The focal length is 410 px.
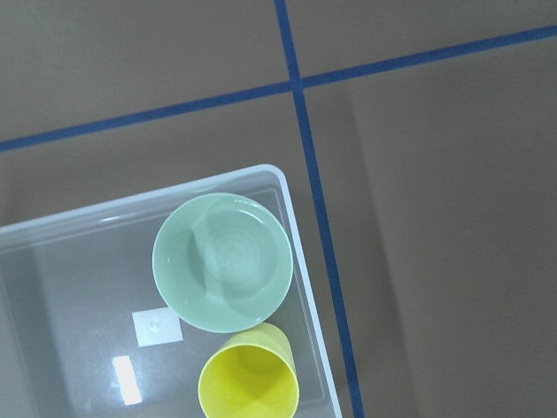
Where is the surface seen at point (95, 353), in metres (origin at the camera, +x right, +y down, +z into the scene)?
(-0.179, 0.141, 0.400)

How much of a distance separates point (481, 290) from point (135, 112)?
14.21 inches

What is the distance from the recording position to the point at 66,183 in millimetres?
395

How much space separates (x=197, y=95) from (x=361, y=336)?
0.894 feet

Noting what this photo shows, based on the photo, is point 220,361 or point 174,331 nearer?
point 220,361

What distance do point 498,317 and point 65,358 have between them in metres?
0.413

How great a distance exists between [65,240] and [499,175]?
41.0 cm

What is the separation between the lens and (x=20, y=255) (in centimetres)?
40.1

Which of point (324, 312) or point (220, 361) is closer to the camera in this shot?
point (220, 361)

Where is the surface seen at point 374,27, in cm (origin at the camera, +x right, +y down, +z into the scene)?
(8.6, -16.3, 37.2)

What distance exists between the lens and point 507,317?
1.231 ft

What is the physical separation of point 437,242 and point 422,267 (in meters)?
0.027

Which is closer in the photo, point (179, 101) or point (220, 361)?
point (220, 361)

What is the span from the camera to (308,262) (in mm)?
385

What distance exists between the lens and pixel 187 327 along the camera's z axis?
0.394 meters

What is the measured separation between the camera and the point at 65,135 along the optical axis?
393 millimetres

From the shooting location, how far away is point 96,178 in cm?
39.3

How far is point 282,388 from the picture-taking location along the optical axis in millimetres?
357

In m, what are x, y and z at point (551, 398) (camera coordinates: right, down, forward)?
(0.252, 0.175, 0.376)

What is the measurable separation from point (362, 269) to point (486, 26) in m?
0.244

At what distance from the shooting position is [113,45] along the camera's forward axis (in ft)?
1.269
